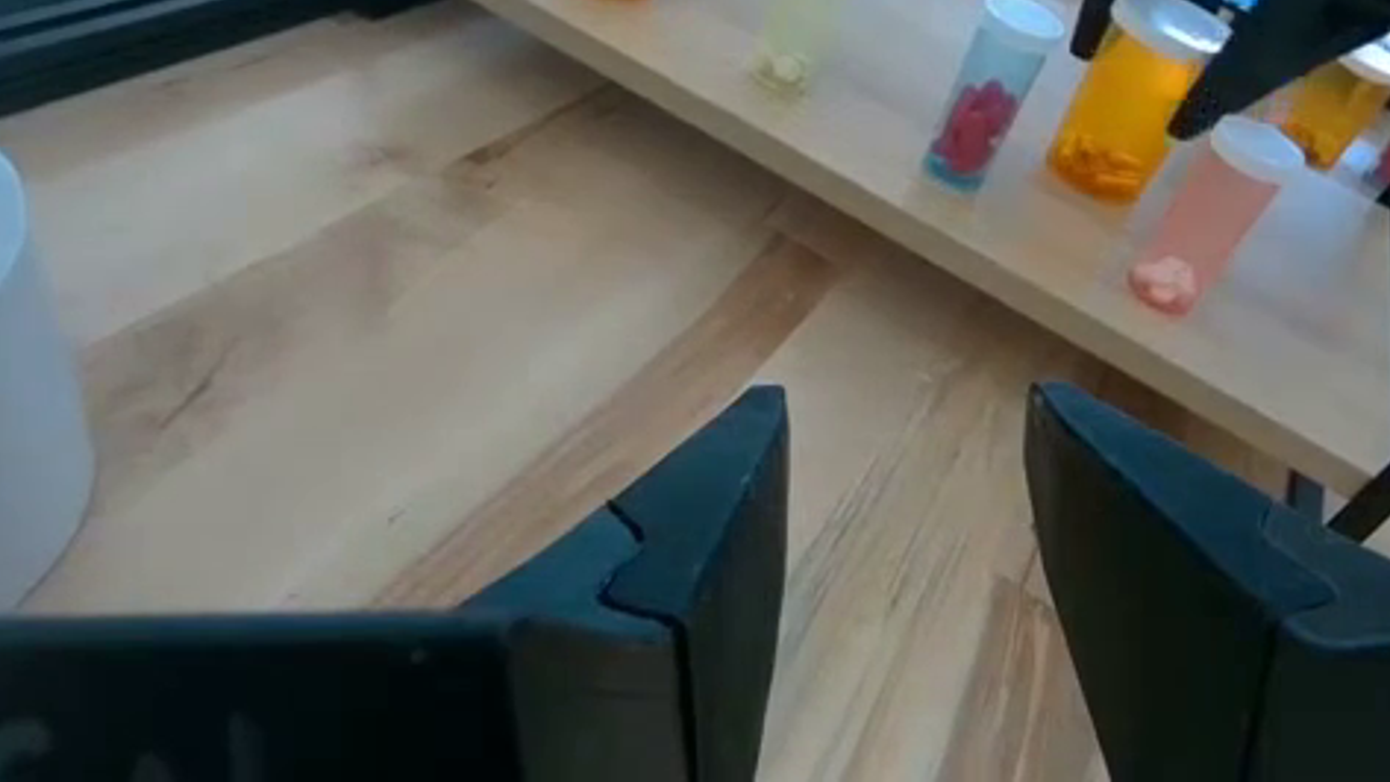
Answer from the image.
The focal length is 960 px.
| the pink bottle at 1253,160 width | 2.2cm |
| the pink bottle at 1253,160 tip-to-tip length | 6.4cm |
